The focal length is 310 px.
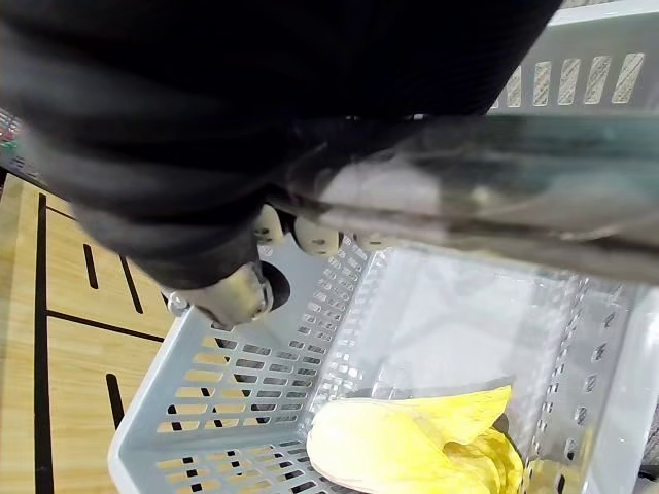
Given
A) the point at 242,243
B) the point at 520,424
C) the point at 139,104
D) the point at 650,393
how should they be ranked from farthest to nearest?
the point at 520,424 > the point at 650,393 > the point at 242,243 > the point at 139,104

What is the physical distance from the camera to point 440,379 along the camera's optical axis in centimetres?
32.2

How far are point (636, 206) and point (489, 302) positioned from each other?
12.61 inches

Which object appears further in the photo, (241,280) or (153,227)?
(241,280)

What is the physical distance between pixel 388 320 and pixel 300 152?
1.082 feet

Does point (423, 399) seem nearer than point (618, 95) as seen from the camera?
No

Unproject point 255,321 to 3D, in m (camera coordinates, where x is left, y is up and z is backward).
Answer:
(0.059, -0.056, -0.277)

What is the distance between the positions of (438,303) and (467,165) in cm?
32.5

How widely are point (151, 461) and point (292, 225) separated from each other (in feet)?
0.73

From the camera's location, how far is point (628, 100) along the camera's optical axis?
6.86 inches

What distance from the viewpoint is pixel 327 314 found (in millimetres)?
357

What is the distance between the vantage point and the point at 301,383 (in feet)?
1.13

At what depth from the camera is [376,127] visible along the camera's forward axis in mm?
62

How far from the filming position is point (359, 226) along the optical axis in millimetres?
66

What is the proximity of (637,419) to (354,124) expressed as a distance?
151mm

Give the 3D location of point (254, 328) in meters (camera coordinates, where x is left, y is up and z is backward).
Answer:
(0.060, -0.062, -0.279)

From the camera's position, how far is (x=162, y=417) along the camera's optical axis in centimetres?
23.1

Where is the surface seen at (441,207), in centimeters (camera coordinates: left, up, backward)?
(-2.1, 0.9, -5.4)

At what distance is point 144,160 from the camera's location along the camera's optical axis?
53 millimetres

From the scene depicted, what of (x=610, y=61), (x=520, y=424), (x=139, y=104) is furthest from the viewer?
(x=520, y=424)

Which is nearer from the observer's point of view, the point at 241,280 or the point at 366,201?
the point at 366,201

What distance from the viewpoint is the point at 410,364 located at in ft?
1.12
